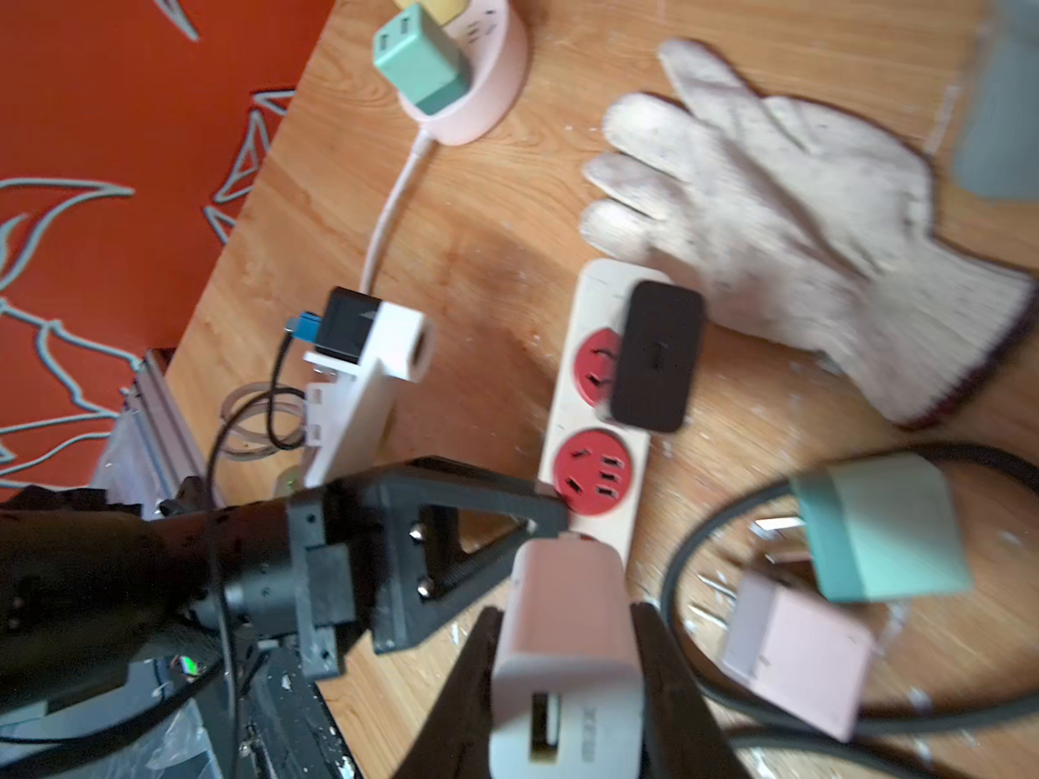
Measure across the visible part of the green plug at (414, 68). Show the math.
Real size ~ 4.4 cm
Opposite edges: (395, 86), (449, 37)
Size in pixels = sqrt((449 - 395)**2 + (86 - 37)**2) = 73 px
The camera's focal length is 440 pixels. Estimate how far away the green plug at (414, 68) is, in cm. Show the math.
Depth = focal length * real size / size in pixels = 440 * 4.4 / 73 = 26.5 cm
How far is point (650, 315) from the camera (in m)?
0.150
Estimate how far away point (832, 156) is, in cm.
19.2
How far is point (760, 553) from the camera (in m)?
0.194
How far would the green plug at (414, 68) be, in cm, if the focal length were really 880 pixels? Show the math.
Depth = focal length * real size / size in pixels = 880 * 4.4 / 73 = 53.0 cm
